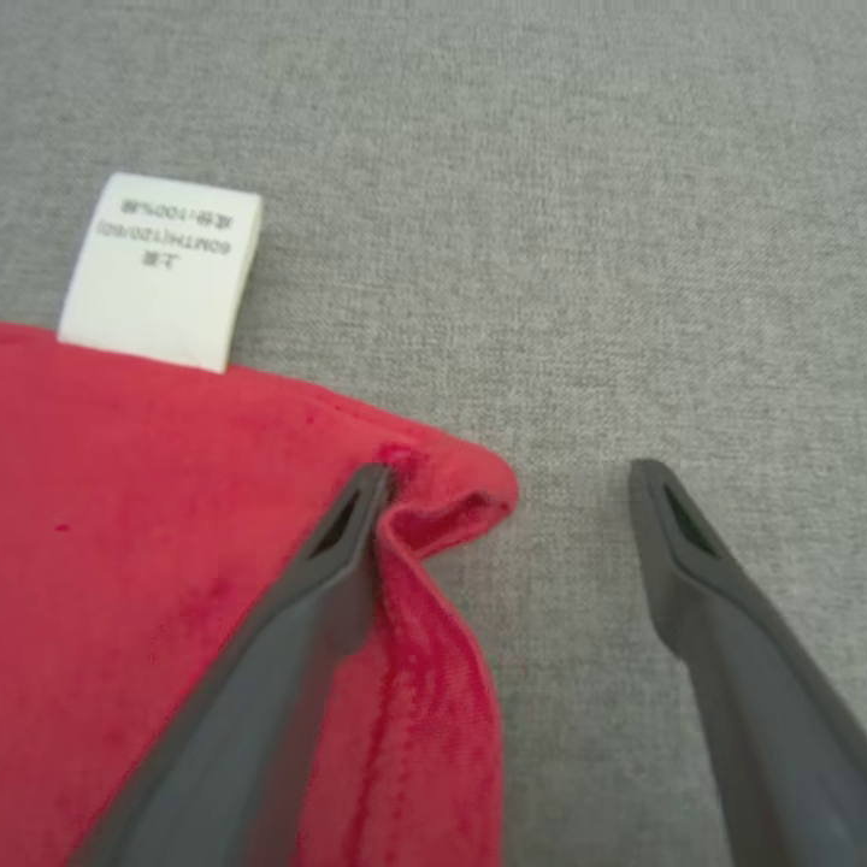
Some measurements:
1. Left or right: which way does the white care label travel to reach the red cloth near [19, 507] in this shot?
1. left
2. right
1
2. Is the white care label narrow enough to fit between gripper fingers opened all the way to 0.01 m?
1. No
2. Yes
1
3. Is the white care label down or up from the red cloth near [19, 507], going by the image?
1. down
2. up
2
